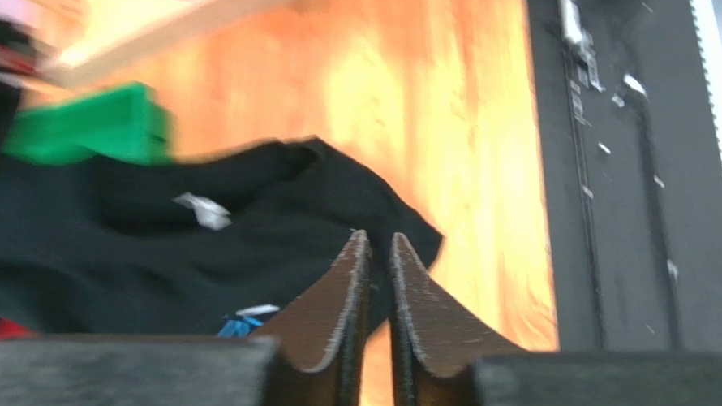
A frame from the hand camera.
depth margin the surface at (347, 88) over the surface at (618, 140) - 107 millimeters
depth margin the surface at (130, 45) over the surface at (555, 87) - 151 millimeters
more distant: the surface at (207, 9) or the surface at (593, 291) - the surface at (207, 9)
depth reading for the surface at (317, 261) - 470 millimeters
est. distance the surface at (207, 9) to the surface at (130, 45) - 115 millimeters
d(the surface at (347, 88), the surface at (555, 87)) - 222 millimeters
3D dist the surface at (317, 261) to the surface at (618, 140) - 300 millimeters
